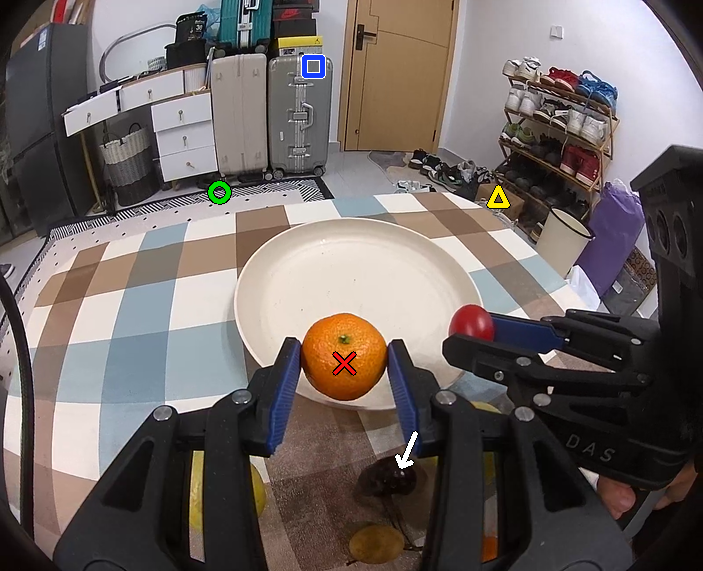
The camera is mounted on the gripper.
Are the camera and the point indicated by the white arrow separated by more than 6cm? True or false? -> True.
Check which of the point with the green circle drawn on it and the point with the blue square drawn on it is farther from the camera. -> The point with the green circle drawn on it.
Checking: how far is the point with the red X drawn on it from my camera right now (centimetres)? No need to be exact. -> 11cm.
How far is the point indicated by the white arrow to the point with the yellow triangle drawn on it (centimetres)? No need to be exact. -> 145cm.
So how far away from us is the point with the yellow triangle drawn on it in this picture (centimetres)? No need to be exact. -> 122cm.
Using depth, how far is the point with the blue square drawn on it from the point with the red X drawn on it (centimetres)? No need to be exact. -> 149cm.
